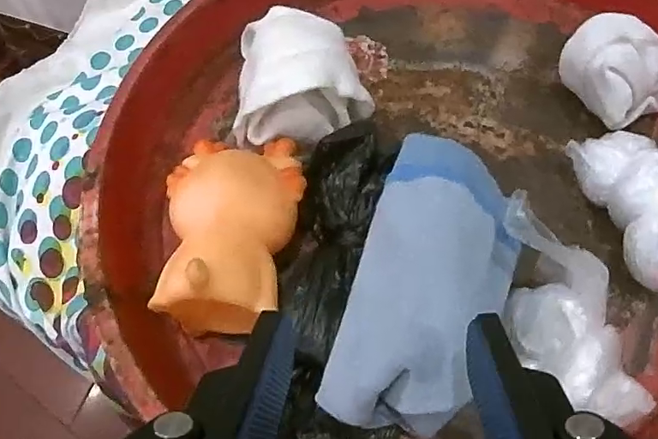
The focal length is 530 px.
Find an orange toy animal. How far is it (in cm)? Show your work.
Pixel: (231, 201)
Opposite edges: (214, 332), (240, 150)
Size in pixels = √((240 - 214)² + (332 - 150)²) = 184 px
Physical size ≈ 7.1 cm
Depth = focal length × physical size / size in pixels = 530 × 7.1 / 184 = 20.5 cm
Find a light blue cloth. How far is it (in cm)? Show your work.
Pixel: (440, 255)
Opposite edges: (358, 269), (494, 311)
Size in pixels = √((494 - 358)² + (311 - 269)²) = 142 px
Physical size ≈ 4.6 cm
Depth = focal length × physical size / size in pixels = 530 × 4.6 / 142 = 17.2 cm
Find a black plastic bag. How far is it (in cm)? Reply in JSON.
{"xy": [345, 170], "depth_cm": 20.7}
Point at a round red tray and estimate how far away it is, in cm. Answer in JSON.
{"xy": [469, 11], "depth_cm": 29.7}
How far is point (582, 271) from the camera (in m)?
0.165
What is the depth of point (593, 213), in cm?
22.6
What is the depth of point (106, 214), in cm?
19.7
